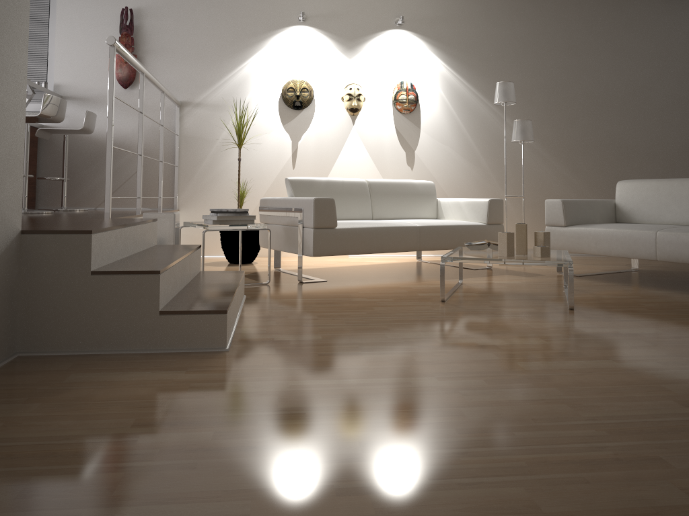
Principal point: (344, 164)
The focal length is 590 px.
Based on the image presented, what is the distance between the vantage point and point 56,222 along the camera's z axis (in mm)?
2837

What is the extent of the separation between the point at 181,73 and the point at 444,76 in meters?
2.62

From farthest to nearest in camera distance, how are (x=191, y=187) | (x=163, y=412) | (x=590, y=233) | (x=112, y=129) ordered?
1. (x=191, y=187)
2. (x=590, y=233)
3. (x=112, y=129)
4. (x=163, y=412)

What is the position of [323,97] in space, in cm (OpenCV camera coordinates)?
(-21, -66, 585)

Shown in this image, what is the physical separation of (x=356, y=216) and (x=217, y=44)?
7.56ft

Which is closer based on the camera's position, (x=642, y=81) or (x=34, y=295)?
(x=34, y=295)

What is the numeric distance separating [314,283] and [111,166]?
1496 mm

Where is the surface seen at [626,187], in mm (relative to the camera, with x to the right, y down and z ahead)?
(2238, 185, 4672)

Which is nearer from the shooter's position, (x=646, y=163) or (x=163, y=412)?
(x=163, y=412)

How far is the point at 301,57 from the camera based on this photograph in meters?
5.85

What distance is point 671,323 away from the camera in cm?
276

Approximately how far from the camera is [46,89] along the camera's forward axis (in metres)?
5.18

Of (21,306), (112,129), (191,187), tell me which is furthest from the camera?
(191,187)

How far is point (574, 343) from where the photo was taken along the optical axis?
2366mm

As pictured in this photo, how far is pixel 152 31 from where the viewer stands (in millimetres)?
5701

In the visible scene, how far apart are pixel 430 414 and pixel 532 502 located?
1.56 ft

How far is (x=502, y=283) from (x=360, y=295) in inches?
44.1

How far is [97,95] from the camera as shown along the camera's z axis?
5.61m

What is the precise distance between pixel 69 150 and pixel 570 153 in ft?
16.3

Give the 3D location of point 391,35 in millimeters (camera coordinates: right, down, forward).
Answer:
(473, -1304, 5966)

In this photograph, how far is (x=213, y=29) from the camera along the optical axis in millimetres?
5769

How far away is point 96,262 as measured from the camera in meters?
2.25
